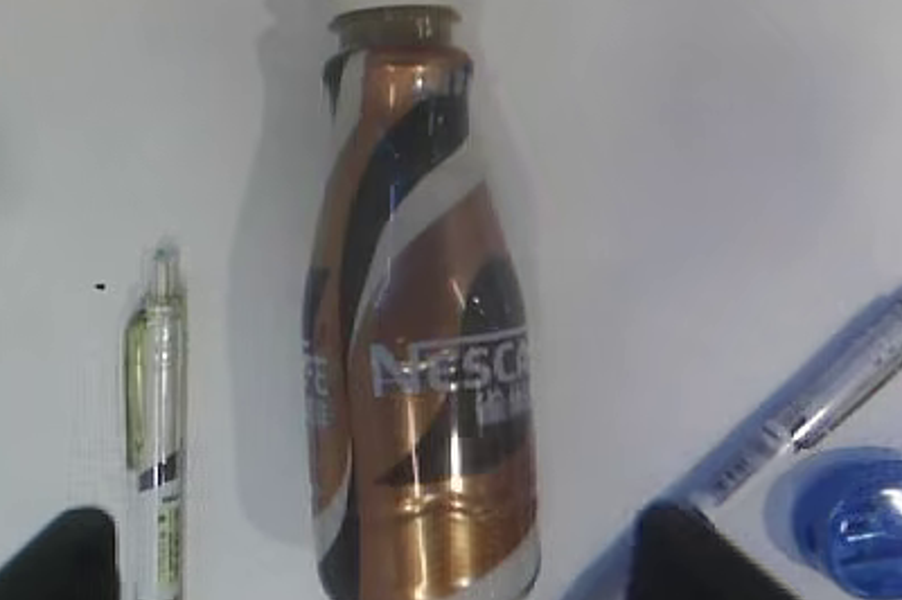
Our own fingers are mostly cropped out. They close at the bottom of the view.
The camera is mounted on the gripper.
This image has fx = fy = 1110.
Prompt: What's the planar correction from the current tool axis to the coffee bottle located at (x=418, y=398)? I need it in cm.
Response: Right by 1 centimetre; down by 4 centimetres

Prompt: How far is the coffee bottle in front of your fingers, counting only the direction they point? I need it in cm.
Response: ~13 centimetres

